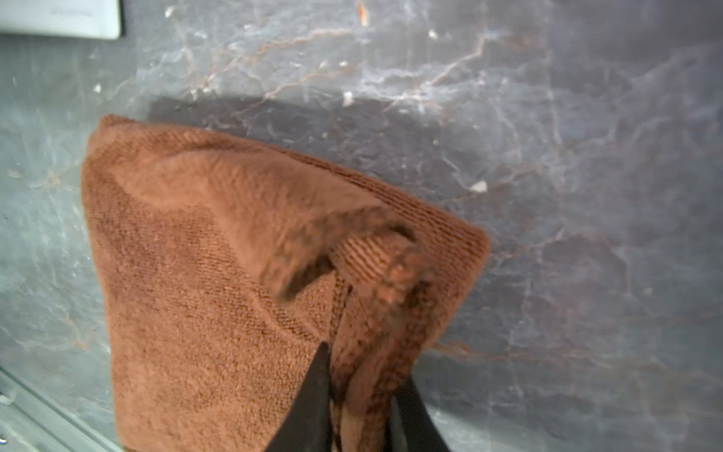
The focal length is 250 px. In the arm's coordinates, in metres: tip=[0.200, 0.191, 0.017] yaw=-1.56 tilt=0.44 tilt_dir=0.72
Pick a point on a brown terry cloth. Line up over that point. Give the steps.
Brown terry cloth: at (212, 360)
Spot straight below the gripper: (357, 365)
Error right in the picture ≈ -0.073 m
Error up in the picture ≈ -0.015 m
Picture right, in the arm's axes = (cos(yaw), sin(yaw)) = (cos(-1.56), sin(-1.56)) = (0.011, -1.000)
Picture up, in the arm's axes = (-sin(yaw), cos(yaw)) = (1.000, 0.011)
Move = error right * picture right + error up * picture up = -0.073 * (0.011, -1.000) + (-0.015) * (1.000, 0.011) = (-0.016, 0.073) m
Goal = tip + move = (0.200, 0.191) + (-0.016, 0.073) = (0.184, 0.264) m
Distance to move = sqrt((-0.016)^2 + 0.073^2) = 0.075 m
Lined up before moving (within 0.02 m)? 0.075 >= 0.02, so no
